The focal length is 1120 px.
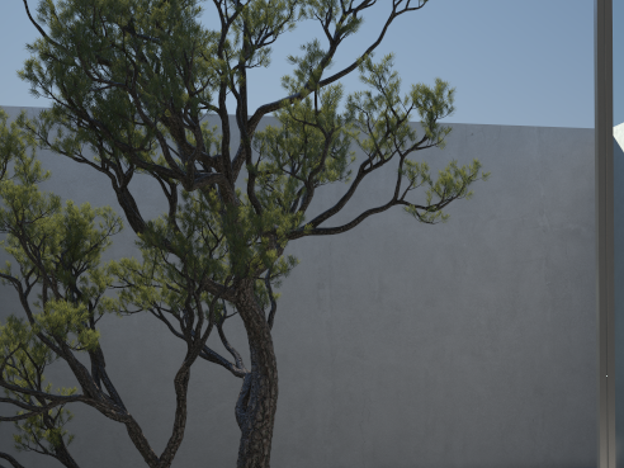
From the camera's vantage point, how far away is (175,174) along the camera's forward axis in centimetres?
482

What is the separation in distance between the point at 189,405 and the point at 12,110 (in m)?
2.44

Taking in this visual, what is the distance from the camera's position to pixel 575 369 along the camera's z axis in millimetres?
8865

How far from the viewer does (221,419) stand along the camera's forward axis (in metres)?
8.43

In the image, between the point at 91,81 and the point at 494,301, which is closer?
the point at 91,81

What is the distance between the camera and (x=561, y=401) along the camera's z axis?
8825 mm

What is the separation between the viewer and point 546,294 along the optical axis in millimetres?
8886

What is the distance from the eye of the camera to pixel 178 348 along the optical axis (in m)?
8.44

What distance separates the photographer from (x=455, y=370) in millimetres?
8722

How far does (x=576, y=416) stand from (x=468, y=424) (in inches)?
36.0

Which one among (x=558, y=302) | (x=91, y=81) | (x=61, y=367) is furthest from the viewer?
(x=558, y=302)

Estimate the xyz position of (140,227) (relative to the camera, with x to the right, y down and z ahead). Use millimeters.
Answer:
(-772, -21, 5256)

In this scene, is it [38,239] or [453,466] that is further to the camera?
[453,466]

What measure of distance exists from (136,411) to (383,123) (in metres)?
4.20

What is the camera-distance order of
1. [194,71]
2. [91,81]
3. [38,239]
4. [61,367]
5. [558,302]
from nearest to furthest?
[194,71] → [91,81] → [38,239] → [61,367] → [558,302]

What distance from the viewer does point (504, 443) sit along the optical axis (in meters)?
8.73

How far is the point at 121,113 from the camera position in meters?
4.77

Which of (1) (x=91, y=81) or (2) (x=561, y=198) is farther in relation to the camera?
(2) (x=561, y=198)

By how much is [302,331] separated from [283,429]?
0.76m

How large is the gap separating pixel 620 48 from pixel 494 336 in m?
6.10

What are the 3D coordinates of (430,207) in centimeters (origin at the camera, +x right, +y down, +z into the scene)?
(51, -11, 482)

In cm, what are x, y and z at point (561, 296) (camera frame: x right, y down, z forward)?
(200, 49, 891)

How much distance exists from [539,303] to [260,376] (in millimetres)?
3879
